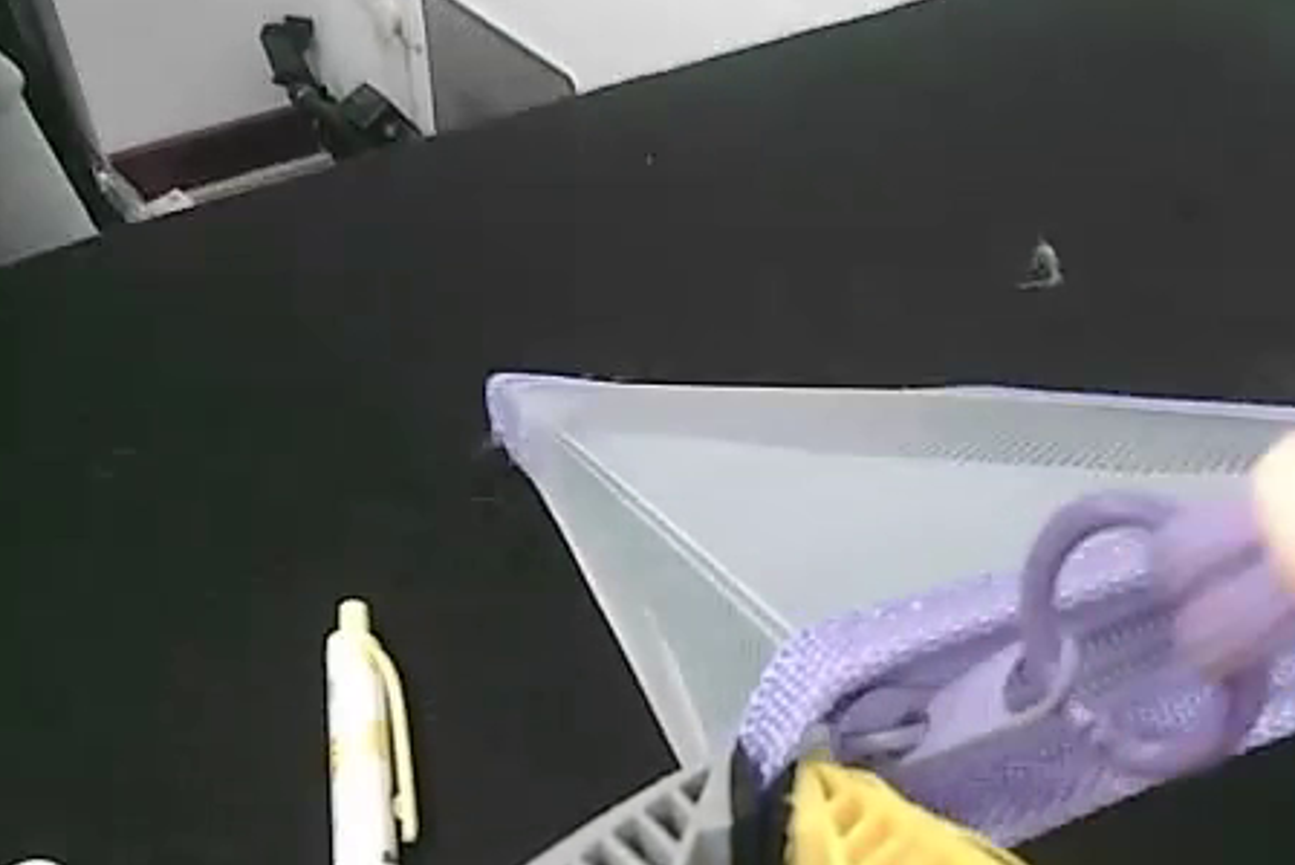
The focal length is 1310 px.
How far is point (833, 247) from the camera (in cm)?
38.5
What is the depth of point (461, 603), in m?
0.29
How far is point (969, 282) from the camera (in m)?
0.38
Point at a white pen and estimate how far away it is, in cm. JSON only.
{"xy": [368, 721], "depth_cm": 25.5}
